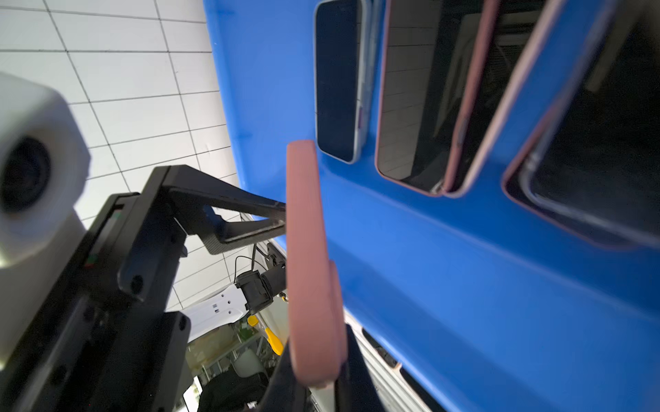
What distance separates point x=197, y=275 from the camera (centimeters)? Digits only. -> 74.6
What's the z-distance of point x=201, y=69 from the camera (centimeters)? Digits only. -> 57.6
Point x=308, y=131 closer than 14 cm to the lens? -> No.
